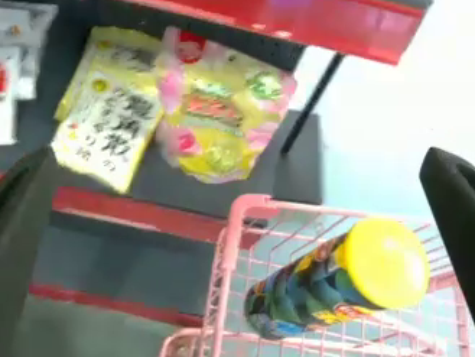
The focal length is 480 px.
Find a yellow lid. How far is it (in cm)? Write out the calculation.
Location: (386, 265)
Edge pixels: (352, 228), (420, 296)
Apparent size = √((420 − 352)² + (296 − 228)²) = 96 px
Actual size ≈ 6.8 cm
Distance = focal length × actual size / apparent size = 480 × 6.8 / 96 = 34.0 cm
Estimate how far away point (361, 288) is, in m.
0.34
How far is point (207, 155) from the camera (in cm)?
64.3
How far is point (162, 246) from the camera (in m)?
1.03
